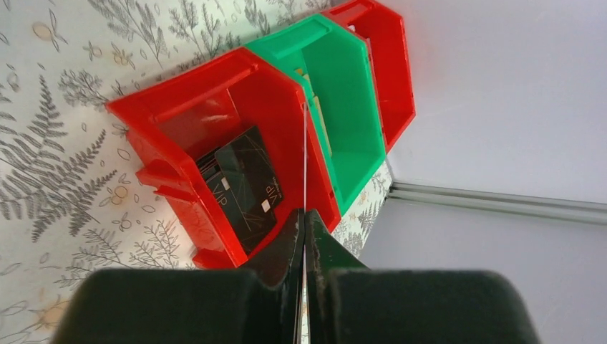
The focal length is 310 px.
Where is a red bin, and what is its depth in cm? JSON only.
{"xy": [163, 118], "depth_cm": 19.6}
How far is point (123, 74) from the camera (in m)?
0.21
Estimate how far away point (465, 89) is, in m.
0.44
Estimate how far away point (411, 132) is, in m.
0.54
